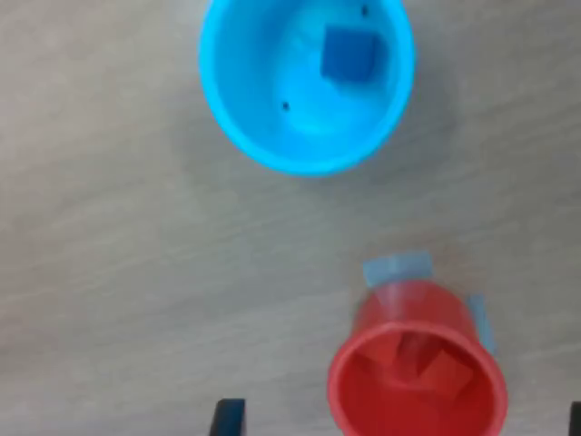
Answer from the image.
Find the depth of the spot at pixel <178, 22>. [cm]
33.5 cm or so.
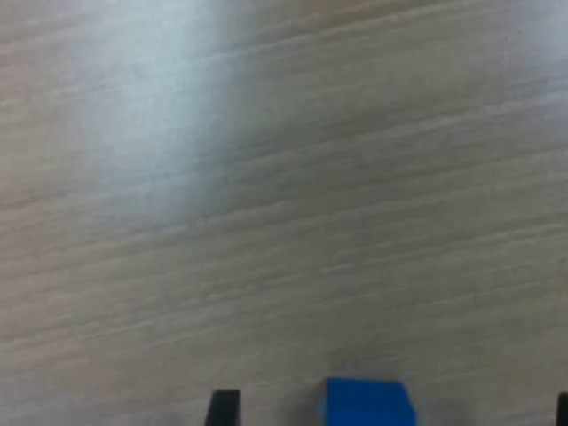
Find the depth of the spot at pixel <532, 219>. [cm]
17.9 cm or so.
